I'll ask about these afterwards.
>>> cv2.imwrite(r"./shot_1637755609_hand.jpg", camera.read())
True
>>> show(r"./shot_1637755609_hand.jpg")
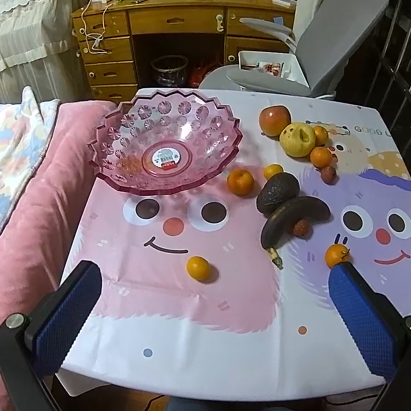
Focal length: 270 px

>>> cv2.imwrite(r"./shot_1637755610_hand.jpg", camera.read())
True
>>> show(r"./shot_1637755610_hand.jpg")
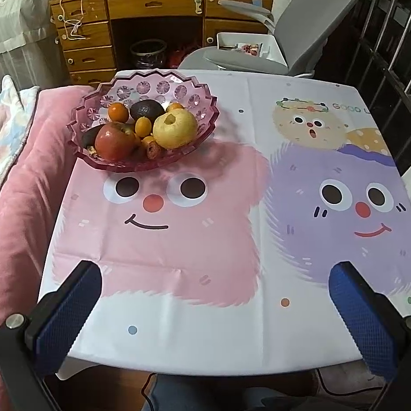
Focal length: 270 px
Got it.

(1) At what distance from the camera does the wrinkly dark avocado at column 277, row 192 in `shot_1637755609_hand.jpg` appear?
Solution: 41.6 cm
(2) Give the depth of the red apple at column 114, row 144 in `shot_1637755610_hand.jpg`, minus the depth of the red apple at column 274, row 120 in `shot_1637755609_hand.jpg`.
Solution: -12.1 cm
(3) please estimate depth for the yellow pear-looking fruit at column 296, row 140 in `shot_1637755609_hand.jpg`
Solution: 49.0 cm
